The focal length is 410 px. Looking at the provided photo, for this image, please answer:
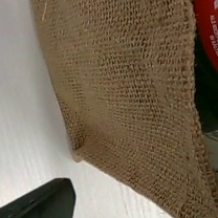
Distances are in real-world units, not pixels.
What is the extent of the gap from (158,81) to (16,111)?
0.137 m

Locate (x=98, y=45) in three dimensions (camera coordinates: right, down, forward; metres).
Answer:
(-0.003, -0.026, 0.174)

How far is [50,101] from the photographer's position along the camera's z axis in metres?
0.259

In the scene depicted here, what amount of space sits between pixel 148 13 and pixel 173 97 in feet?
0.093

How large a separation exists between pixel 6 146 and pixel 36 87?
0.038 meters

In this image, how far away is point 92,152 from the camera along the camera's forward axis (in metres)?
0.236

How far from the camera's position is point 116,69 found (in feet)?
0.543

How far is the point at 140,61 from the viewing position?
0.146 meters

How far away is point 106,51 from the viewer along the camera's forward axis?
169 mm

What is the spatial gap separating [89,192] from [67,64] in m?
0.094

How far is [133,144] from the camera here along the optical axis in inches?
7.23

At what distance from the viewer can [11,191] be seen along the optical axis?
0.838 feet

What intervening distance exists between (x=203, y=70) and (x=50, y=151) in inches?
6.11

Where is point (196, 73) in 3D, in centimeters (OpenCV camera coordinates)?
(2.8, -1.1, 12.8)

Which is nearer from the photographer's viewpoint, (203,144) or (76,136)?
(203,144)

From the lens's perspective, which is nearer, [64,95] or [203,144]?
[203,144]

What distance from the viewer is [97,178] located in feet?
0.893

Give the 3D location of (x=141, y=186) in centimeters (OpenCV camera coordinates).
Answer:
(1.5, 3.4, 18.0)

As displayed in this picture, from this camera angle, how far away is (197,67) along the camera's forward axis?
0.126m

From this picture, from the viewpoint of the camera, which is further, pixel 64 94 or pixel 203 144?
pixel 64 94

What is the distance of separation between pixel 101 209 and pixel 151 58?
0.538 ft
